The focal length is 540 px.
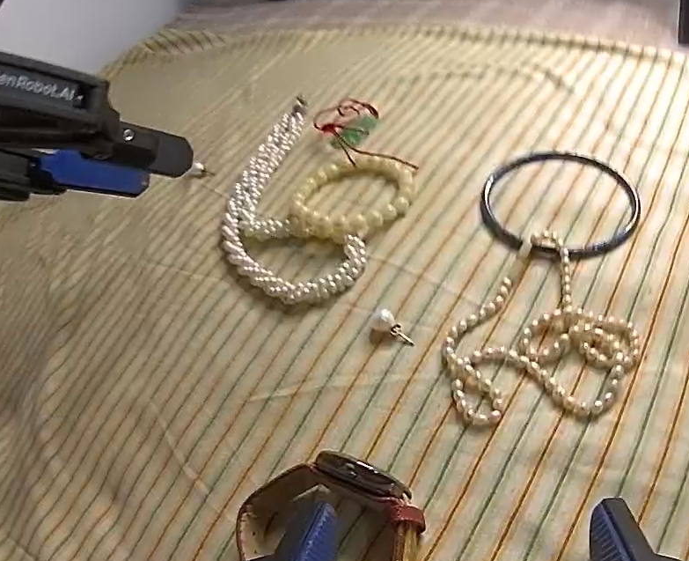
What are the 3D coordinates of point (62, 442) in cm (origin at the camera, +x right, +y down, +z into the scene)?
(-14.2, 7.0, 23.2)

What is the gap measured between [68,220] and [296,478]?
0.914 ft

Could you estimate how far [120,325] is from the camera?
26.4 centimetres

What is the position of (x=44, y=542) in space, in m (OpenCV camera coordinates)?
(-0.145, 0.108, 0.201)

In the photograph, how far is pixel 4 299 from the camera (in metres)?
0.323

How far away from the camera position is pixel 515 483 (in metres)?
0.157

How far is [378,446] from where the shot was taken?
0.594 ft

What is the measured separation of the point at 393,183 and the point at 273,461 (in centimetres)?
14.5

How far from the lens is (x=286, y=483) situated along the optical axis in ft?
0.557

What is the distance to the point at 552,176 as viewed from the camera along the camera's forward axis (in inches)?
9.37

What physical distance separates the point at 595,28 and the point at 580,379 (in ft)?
0.939

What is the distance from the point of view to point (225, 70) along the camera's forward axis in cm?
41.7

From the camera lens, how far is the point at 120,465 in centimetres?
21.3

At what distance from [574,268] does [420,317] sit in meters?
0.065

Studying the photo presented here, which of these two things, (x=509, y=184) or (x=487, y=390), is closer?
(x=487, y=390)

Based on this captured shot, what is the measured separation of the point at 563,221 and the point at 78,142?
0.661 ft

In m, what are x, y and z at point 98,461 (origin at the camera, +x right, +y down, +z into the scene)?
(-0.115, 0.075, 0.218)

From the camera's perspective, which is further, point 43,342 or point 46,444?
point 43,342

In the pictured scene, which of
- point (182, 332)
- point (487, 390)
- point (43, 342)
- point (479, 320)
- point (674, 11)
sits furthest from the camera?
point (674, 11)

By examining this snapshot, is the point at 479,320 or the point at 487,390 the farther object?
the point at 479,320

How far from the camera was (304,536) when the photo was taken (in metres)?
0.092

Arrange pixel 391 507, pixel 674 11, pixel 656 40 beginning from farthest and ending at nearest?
pixel 674 11, pixel 656 40, pixel 391 507

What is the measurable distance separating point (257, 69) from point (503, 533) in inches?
14.52
